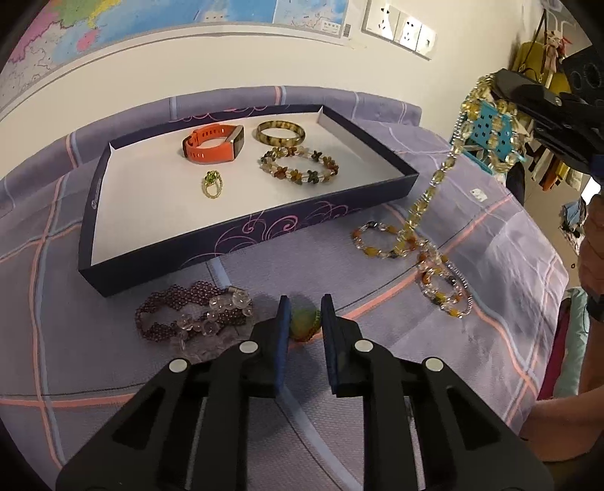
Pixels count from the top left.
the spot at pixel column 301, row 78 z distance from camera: 32.7 cm
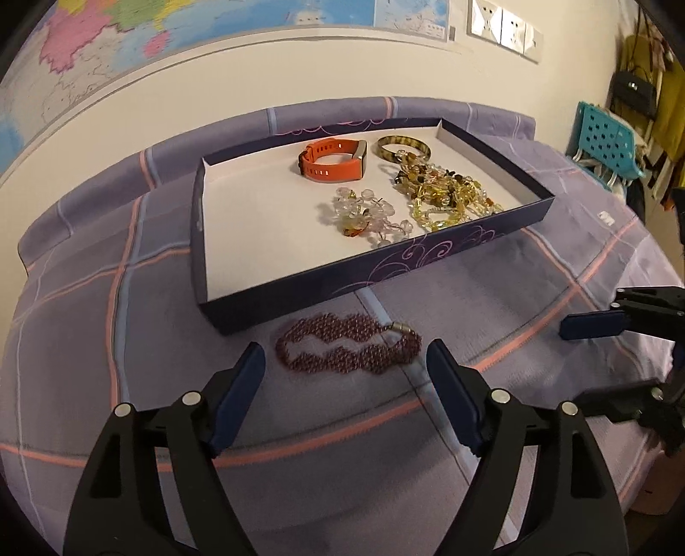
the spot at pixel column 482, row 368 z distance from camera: 12.0 cm
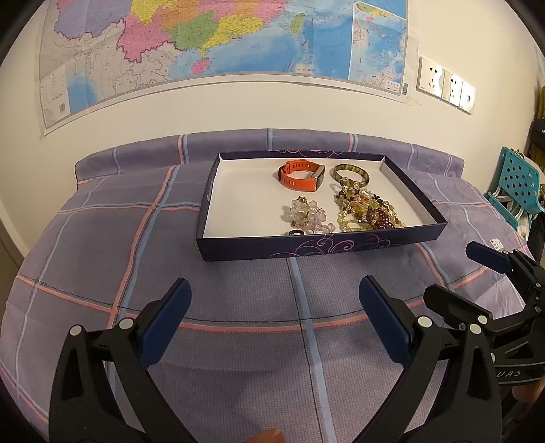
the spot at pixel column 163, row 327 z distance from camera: 7.2 cm
